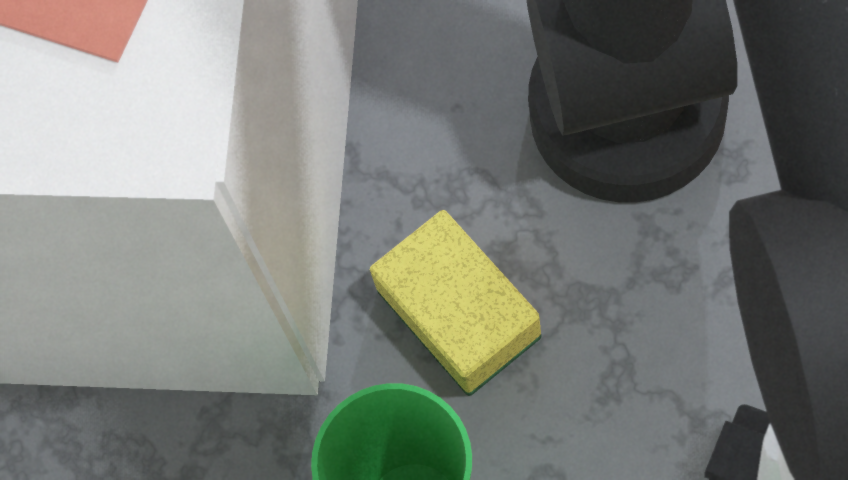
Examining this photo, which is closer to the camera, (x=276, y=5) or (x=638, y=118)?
(x=276, y=5)

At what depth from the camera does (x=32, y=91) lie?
817 mm

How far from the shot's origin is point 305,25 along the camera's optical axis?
0.98 meters

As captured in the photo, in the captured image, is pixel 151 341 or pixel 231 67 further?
pixel 151 341

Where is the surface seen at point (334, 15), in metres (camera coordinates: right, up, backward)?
(-0.051, 0.128, -1.071)

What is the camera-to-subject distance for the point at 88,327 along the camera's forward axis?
0.98m

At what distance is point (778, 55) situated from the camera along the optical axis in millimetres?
516

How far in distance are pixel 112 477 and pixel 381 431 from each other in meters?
0.17

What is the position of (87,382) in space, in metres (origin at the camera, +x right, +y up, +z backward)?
(-0.193, -0.082, -1.078)

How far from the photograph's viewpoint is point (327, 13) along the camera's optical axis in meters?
1.05

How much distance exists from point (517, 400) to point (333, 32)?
0.23 meters

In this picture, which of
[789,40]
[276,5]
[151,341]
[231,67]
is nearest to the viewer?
[789,40]

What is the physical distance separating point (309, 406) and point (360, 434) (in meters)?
0.09

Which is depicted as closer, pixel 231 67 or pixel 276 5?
pixel 231 67

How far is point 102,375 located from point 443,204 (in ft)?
0.73

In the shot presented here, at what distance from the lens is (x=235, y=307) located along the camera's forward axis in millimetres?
928

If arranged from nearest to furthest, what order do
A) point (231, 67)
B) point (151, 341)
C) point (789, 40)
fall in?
point (789, 40), point (231, 67), point (151, 341)

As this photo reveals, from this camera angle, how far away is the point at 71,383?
108.2 centimetres

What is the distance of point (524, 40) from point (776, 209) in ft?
2.07

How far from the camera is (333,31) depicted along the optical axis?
106.9cm

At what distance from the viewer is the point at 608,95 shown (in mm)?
986

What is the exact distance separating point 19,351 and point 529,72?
344 mm

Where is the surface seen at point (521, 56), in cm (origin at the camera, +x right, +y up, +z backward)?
(5.9, 11.1, -113.5)
